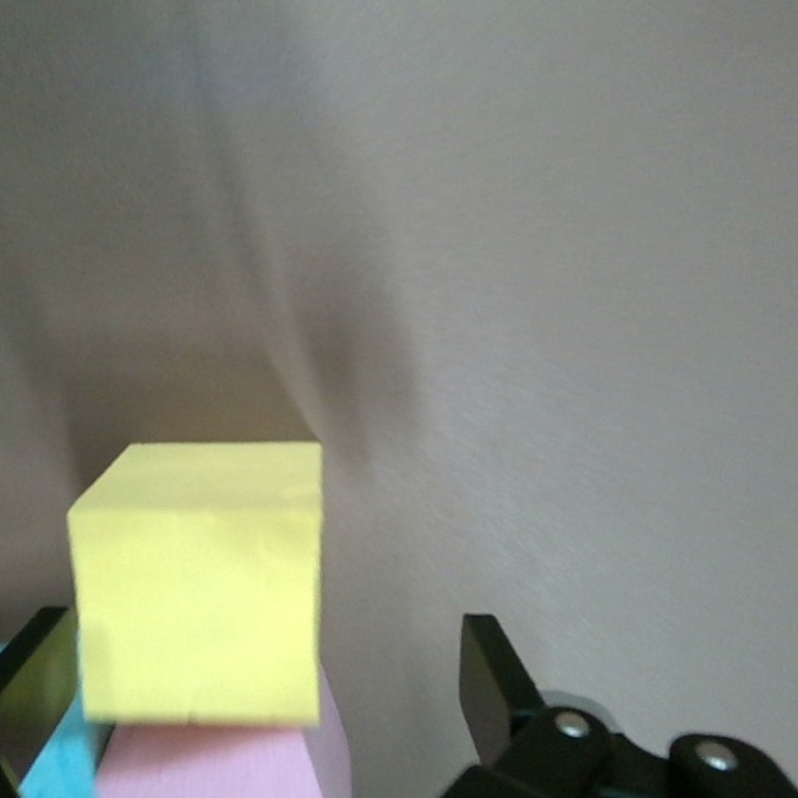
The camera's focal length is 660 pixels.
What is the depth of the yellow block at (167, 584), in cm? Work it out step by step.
Physical size ≈ 5.6 cm
Edge pixels: (76, 584), (318, 584)
Apparent size = 318 − 76 = 242 px
Depth = focal length × physical size / apparent size = 660 × 5.6 / 242 = 15.3 cm
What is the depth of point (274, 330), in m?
0.21
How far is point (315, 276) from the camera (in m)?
0.20
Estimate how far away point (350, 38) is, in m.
0.19
